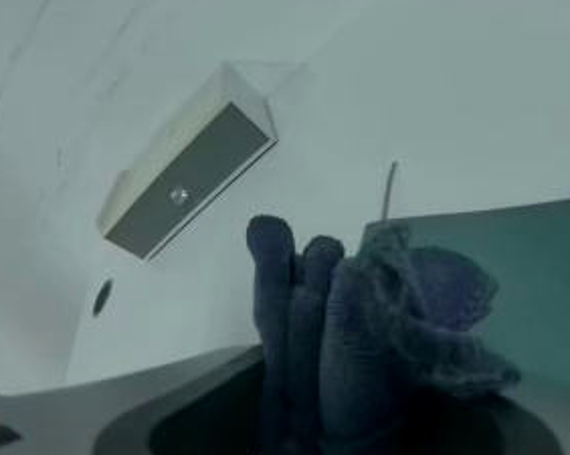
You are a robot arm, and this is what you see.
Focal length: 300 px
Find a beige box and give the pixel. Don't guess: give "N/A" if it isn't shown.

(186,170)

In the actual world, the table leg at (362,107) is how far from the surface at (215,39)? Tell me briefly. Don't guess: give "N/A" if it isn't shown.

N/A

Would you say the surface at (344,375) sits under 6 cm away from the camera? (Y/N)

N.

